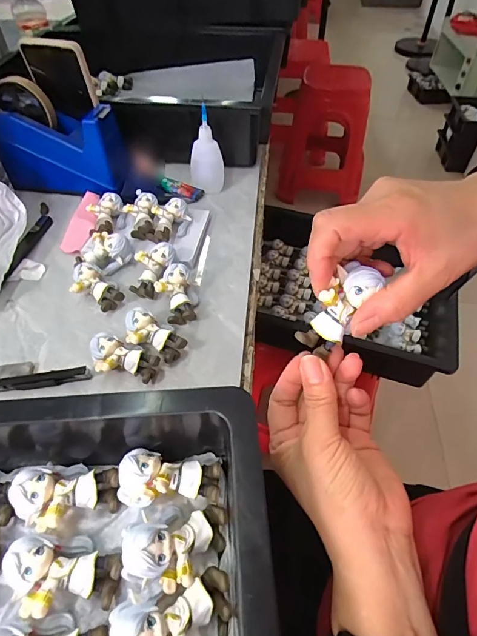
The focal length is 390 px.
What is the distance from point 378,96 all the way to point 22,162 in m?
1.601

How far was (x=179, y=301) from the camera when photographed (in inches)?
14.91

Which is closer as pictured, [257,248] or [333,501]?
[333,501]

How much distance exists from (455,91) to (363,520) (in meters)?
1.694

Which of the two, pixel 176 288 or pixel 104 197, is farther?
pixel 104 197

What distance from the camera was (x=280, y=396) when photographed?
273 mm

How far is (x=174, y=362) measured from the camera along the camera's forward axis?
35.5 centimetres

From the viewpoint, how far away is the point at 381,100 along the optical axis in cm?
165.1

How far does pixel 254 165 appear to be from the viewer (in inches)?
22.23

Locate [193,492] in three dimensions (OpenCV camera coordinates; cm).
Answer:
(-2.8, 10.7, 23.7)

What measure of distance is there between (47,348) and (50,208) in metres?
0.235

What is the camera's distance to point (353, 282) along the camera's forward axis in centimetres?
24.0

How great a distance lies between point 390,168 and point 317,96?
23.63 inches

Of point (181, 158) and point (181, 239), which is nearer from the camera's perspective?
point (181, 239)

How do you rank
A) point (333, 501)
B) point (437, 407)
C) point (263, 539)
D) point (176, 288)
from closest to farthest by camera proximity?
point (263, 539) < point (333, 501) < point (176, 288) < point (437, 407)

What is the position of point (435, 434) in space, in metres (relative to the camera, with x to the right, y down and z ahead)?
(0.573, 0.341, 1.152)

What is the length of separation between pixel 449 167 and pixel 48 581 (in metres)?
1.718

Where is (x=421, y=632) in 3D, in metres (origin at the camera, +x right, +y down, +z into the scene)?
(0.090, 0.156, 0.194)

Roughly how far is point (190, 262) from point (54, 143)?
9.35 inches

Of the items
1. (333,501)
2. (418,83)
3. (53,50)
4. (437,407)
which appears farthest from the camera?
(418,83)

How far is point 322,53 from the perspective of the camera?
1.263 m

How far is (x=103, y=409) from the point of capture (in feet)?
0.723

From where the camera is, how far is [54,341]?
0.367 metres
